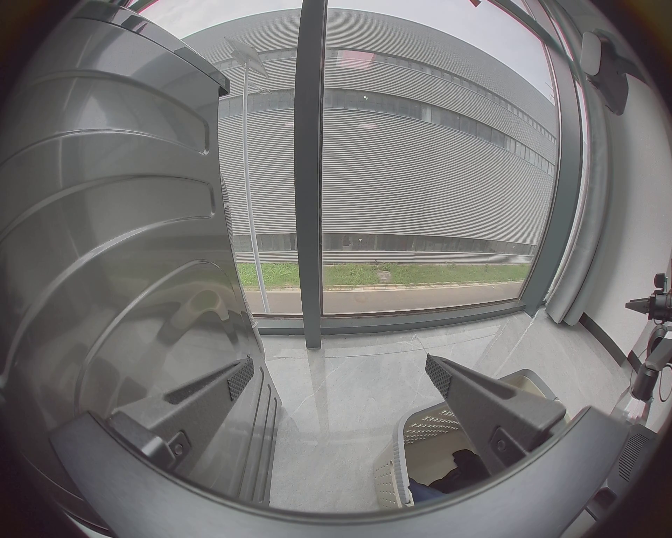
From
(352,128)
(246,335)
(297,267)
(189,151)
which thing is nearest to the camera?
(189,151)

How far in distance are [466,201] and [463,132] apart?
0.944 ft

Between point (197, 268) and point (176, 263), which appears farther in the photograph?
point (197, 268)

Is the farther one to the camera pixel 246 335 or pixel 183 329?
pixel 246 335

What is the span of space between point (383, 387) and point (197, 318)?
642mm

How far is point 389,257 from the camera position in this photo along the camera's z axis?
2.482 ft

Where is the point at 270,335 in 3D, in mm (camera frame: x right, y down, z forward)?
(-301, 312, 793)

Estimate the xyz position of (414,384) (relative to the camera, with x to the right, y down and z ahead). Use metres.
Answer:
(0.297, 0.435, 0.581)

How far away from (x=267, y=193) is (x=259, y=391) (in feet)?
1.936

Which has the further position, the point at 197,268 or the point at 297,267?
the point at 297,267

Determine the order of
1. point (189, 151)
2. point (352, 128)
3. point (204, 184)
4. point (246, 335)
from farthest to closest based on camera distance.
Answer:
point (352, 128) → point (246, 335) → point (204, 184) → point (189, 151)

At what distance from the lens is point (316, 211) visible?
0.507 meters

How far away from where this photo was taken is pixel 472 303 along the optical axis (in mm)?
930

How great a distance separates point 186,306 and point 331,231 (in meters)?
0.579

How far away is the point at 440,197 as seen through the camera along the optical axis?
0.648 metres

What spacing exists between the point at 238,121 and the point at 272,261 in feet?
1.735

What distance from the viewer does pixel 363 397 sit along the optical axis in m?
0.547

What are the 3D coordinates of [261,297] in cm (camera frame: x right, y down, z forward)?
(-33.1, 13.2, 78.4)

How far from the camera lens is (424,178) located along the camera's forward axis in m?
0.613

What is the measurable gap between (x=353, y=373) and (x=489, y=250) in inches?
35.15

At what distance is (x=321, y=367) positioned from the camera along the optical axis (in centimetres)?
65.7

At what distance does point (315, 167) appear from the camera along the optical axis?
451 millimetres

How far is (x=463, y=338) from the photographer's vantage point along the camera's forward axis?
76.3 cm
